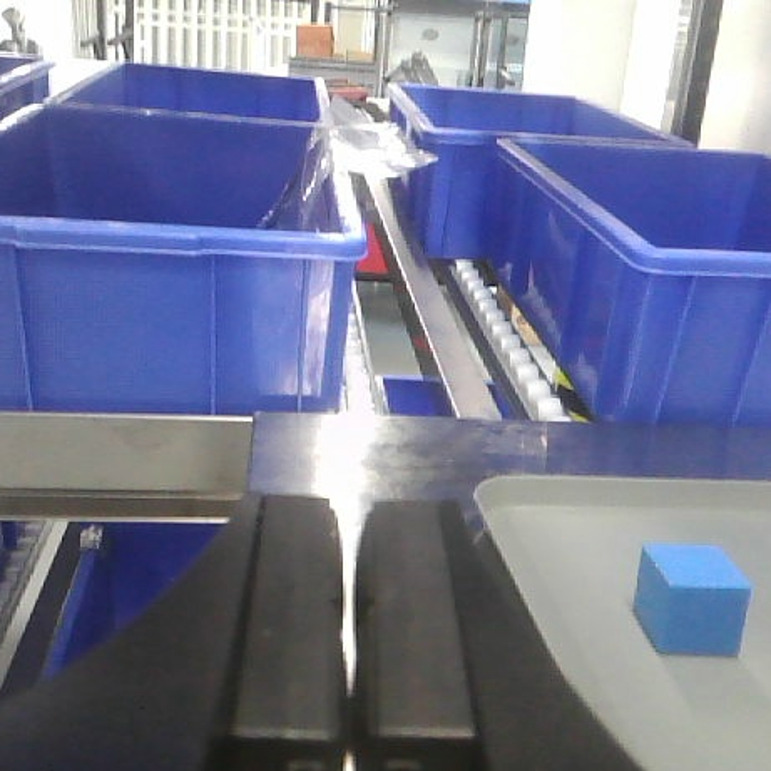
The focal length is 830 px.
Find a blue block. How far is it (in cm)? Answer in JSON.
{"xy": [691, 597], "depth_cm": 34.9}
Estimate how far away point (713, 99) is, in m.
1.275
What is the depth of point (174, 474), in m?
0.632
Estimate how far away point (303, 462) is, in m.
0.530
